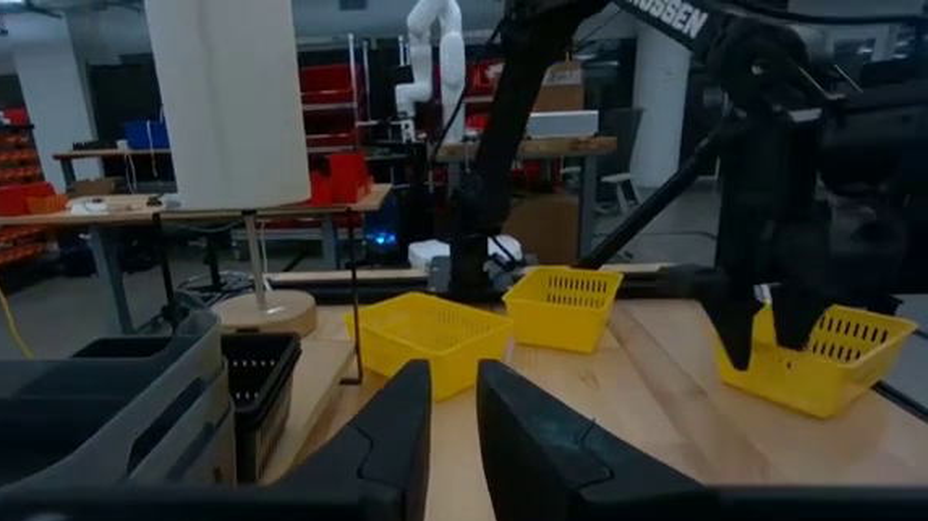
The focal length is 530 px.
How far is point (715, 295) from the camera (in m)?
0.43
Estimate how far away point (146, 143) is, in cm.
455.4
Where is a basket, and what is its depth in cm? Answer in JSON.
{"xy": [559, 308], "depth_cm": 59.0}
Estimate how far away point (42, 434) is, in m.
0.30
